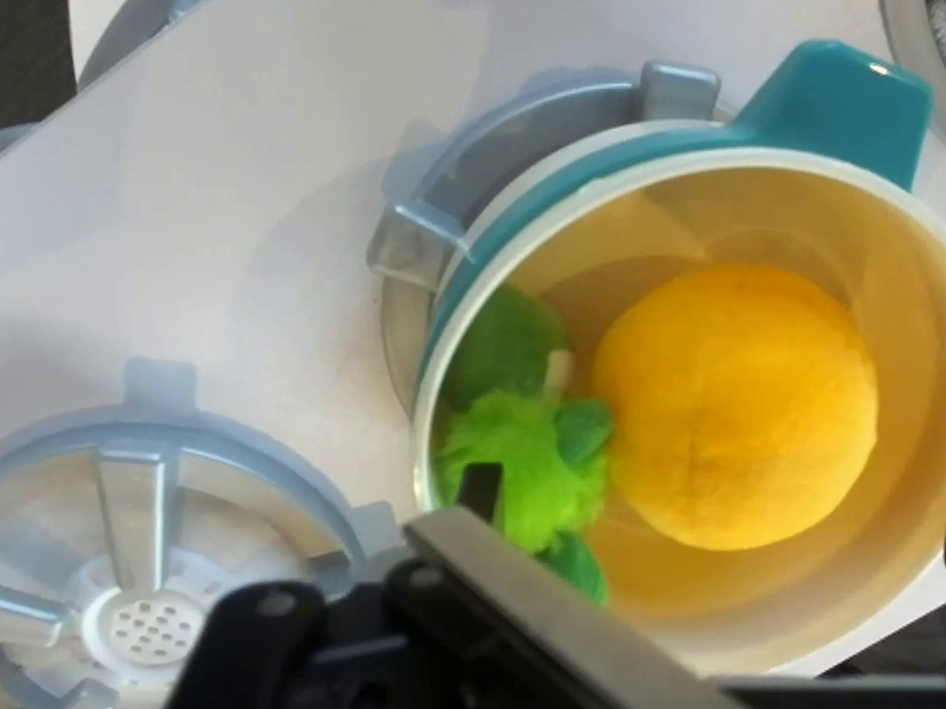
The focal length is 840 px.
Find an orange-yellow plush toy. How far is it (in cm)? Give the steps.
Position in the image: (733, 381)
Endpoints: (710, 268), (767, 545)
Size in the image = sqrt((767 - 710)^2 + (545 - 268)^2) = 283 px
Actual size ≈ 6.1 cm
Distance from the camera = focal length * actual size / size in the image = 840 * 6.1 / 283 = 18.1 cm
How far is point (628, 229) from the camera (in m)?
0.174
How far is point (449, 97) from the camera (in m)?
0.211
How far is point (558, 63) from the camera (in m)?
0.211
